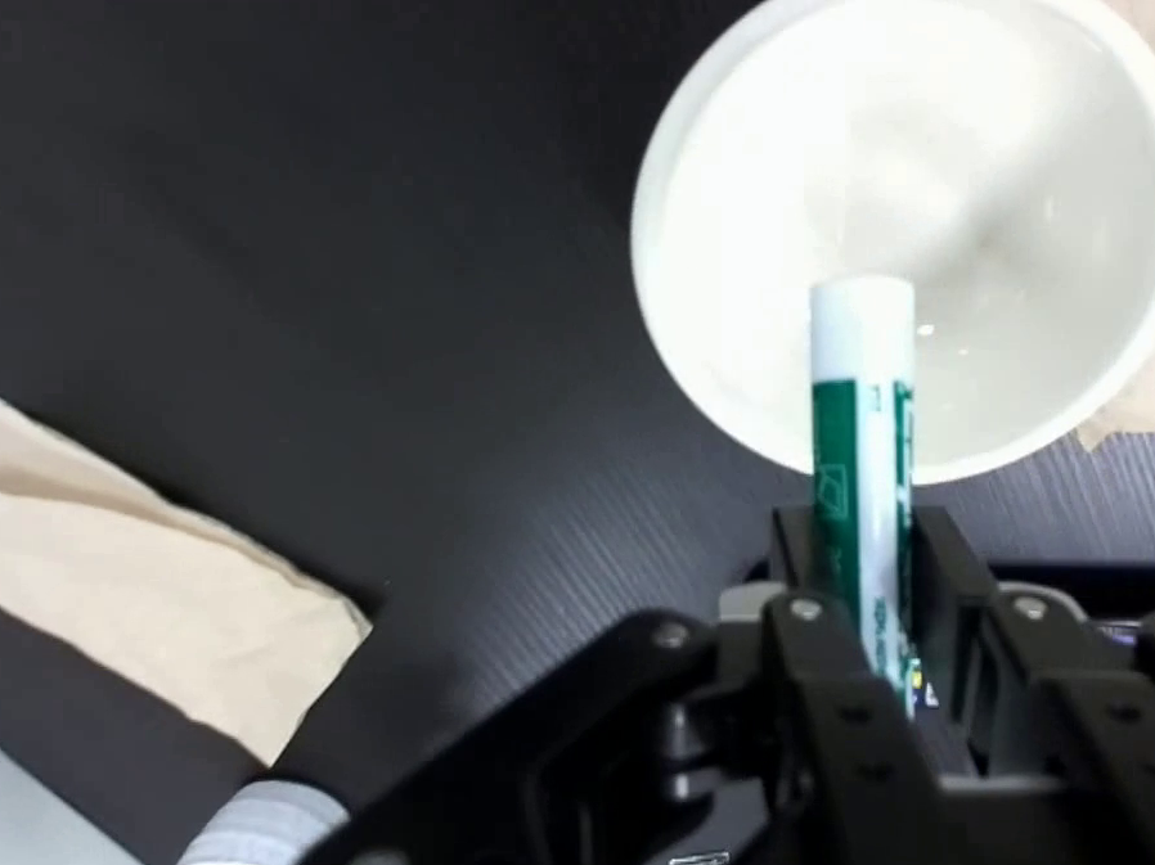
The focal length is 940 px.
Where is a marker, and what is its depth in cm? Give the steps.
Location: (859, 438)
Edges: (814, 496), (910, 494)
Span in pixels = √((910 - 814)² + (496 - 494)²) = 96 px
Actual span ≈ 1.6 cm
Distance from the camera = focal length · actual span / span in pixels = 940 · 1.6 / 96 = 15.7 cm
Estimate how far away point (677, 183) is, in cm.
21.3
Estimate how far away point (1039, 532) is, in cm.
33.2
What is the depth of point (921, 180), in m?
0.27
